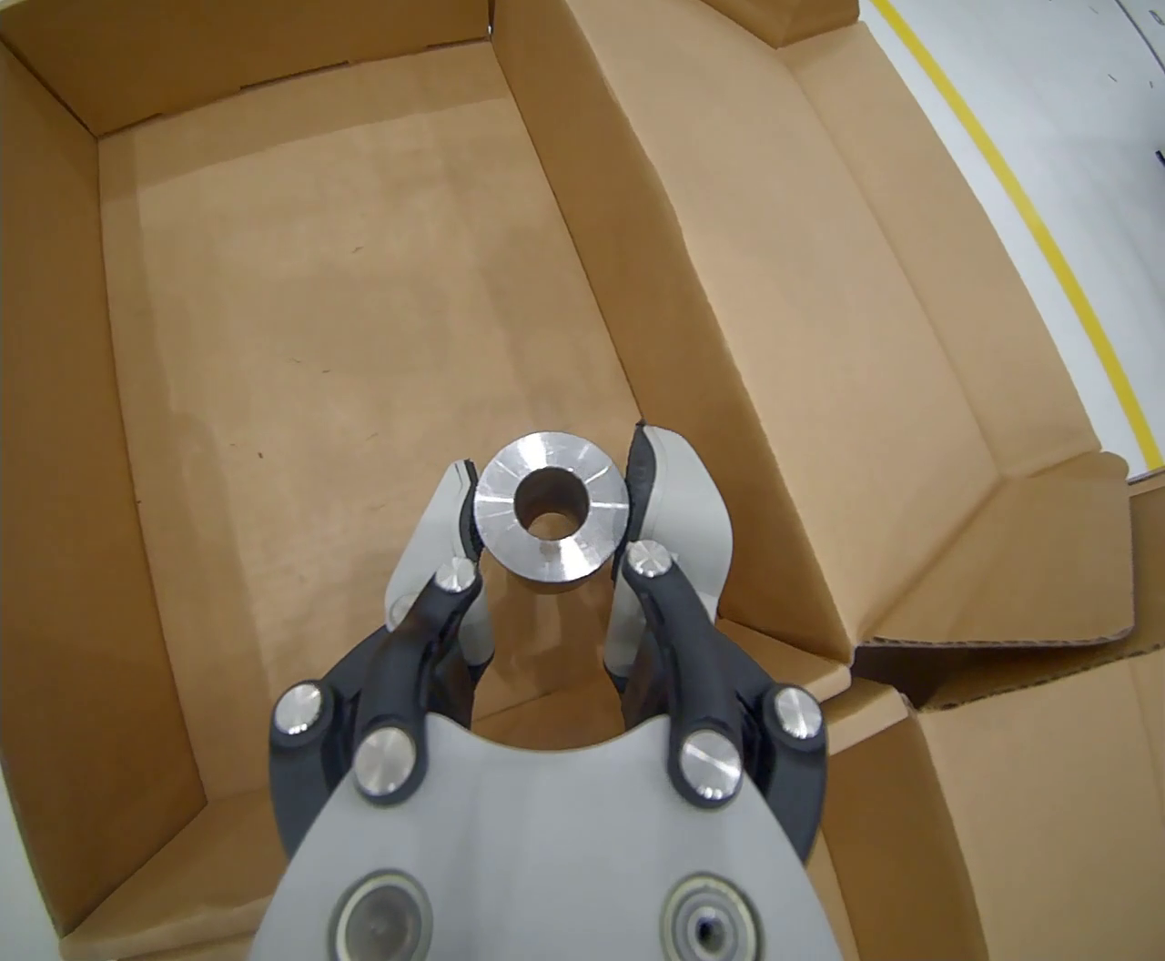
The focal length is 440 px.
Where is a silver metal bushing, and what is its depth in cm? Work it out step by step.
Location: (587, 536)
Endpoints: (506, 567), (599, 447)
Size in pixels = sqrt((599 - 506)**2 + (567 - 447)**2) = 152 px
Real size ~ 3.8 cm
Distance = focal length * real size / size in pixels = 440 * 3.8 / 152 = 11.0 cm
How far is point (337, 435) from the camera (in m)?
0.17
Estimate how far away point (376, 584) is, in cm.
16.5
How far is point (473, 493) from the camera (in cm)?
11.2
